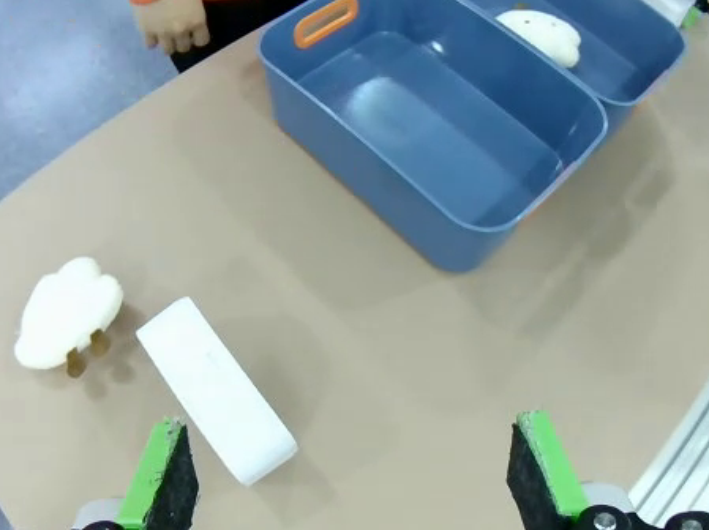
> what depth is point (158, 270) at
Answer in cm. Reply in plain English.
The depth is 47.7 cm.
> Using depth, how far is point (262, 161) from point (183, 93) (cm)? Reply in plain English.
Just about 12.5 cm.
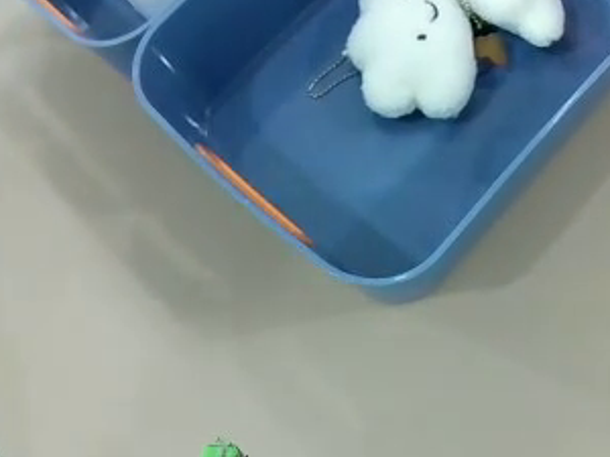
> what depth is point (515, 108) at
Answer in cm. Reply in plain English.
The depth is 42.0 cm.
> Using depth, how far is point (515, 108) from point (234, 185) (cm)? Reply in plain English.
Just about 17.8 cm.
